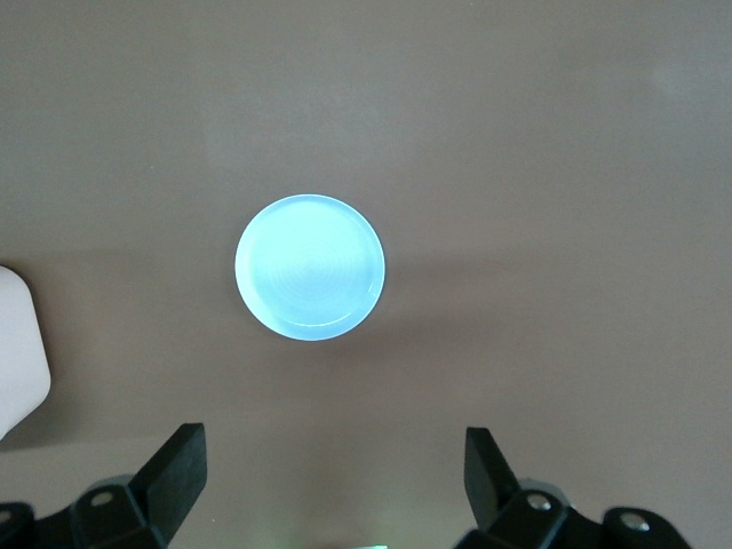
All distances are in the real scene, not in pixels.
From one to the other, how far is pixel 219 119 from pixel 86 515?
1.663ft

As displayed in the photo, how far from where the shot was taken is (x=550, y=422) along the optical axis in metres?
0.63

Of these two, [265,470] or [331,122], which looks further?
[265,470]

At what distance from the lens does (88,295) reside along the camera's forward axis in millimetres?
562

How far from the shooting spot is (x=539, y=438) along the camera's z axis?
0.63m

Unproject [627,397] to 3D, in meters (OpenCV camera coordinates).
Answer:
(0.369, 0.173, 0.626)

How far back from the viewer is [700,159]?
1.849 ft

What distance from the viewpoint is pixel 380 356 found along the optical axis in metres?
0.60

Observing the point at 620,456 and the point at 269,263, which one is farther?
the point at 620,456

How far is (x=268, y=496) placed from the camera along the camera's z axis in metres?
0.63

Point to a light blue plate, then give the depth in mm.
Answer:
[308,268], 563 mm

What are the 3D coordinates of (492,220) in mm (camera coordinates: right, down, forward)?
(158, -72, 567)

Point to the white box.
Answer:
(17, 353)

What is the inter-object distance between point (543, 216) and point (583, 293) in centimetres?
12.0

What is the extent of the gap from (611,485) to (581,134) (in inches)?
20.09

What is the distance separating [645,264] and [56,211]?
760 mm

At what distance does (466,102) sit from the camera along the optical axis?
537mm

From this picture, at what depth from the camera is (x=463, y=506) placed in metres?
0.65

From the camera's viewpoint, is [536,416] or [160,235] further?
[536,416]
